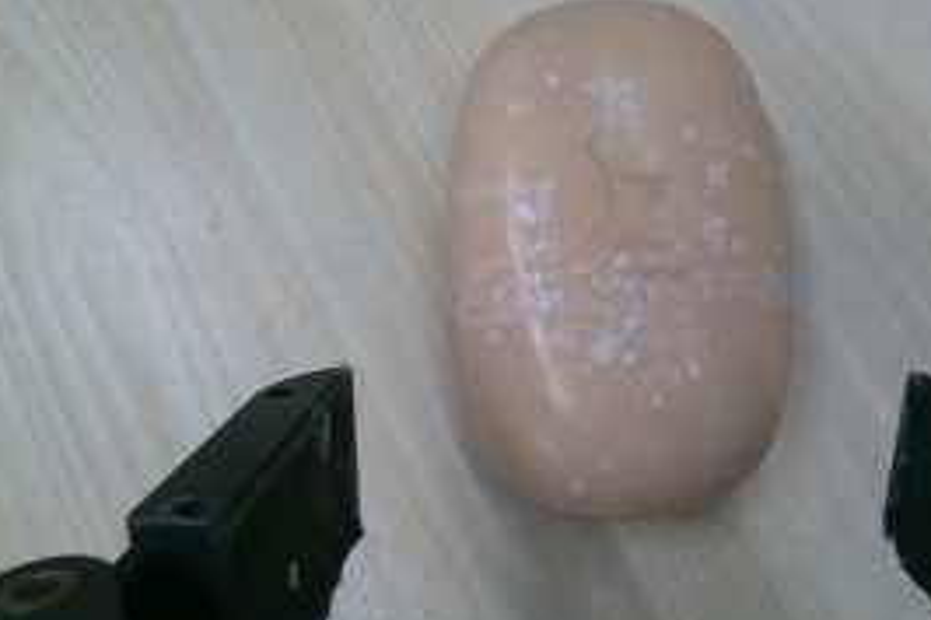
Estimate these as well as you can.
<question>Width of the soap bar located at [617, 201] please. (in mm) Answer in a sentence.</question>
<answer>A grasp on the soap bar located at [617, 201] requires a jaw opening of about 56 mm.</answer>
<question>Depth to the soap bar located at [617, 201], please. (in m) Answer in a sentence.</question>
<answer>The soap bar located at [617, 201] has a depth from the camera of 0.123 m.</answer>
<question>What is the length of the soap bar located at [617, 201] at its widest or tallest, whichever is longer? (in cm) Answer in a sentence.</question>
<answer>The length of the soap bar located at [617, 201] is about 8.9 cm.</answer>
